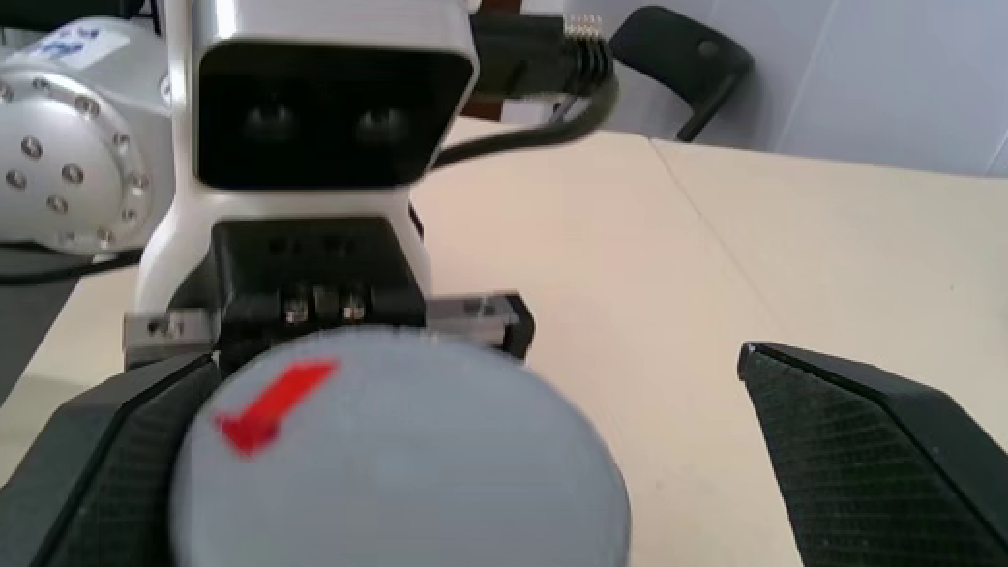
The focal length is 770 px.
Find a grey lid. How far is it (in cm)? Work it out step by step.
Pixel: (420, 544)
Edges: (173, 520), (627, 520)
Apparent size = 627 - 173 = 454 px
Physical size ~ 4.5 cm
Depth = focal length * physical size / apparent size = 770 * 4.5 / 454 = 7.6 cm
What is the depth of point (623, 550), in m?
0.075
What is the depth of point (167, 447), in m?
0.078
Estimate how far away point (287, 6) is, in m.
0.101
